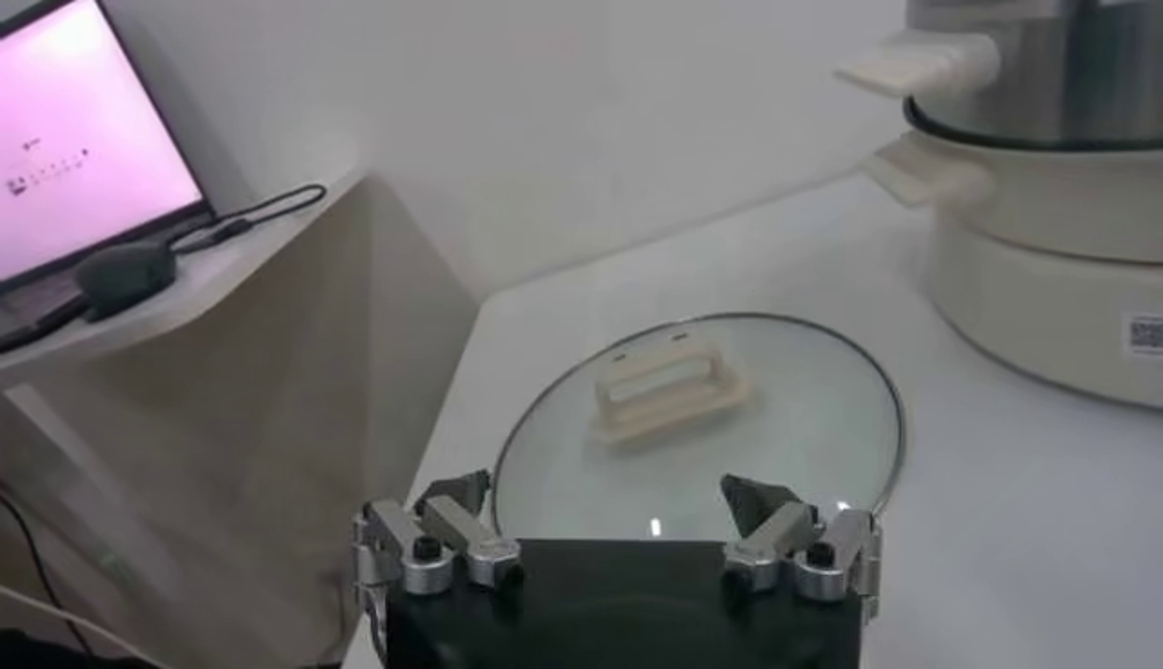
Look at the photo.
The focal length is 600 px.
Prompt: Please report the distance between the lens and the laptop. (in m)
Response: 0.645

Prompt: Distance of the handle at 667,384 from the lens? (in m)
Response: 0.399

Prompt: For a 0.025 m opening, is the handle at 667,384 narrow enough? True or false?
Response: false

